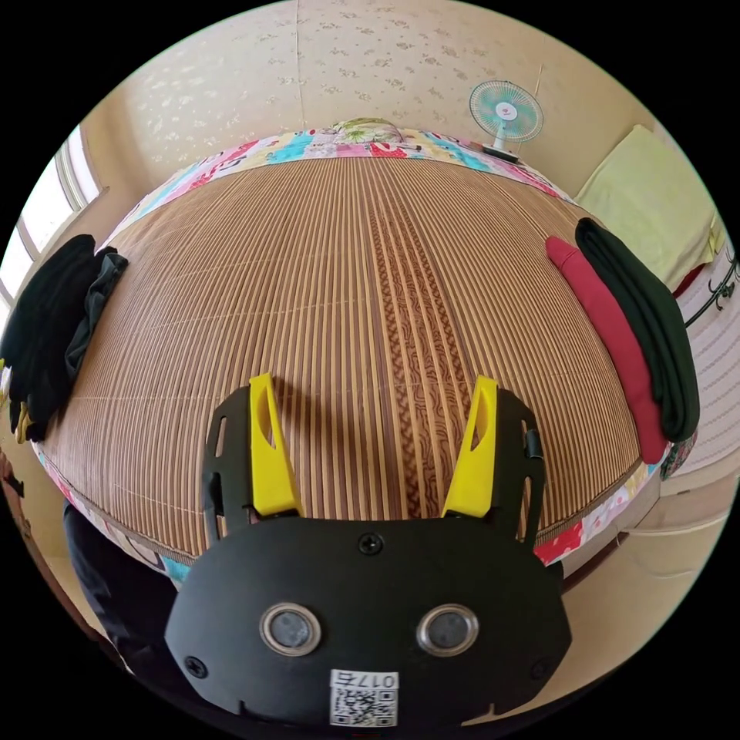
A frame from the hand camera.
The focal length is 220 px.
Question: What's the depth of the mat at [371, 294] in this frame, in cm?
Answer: 21.2

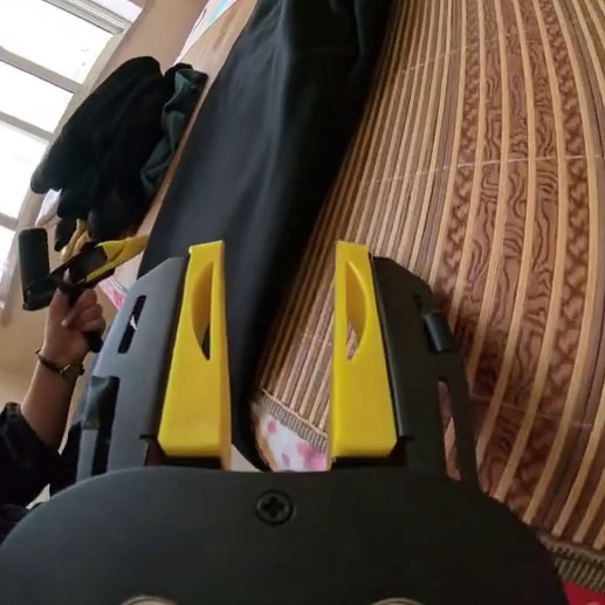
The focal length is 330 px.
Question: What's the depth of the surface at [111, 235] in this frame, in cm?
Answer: 61.4

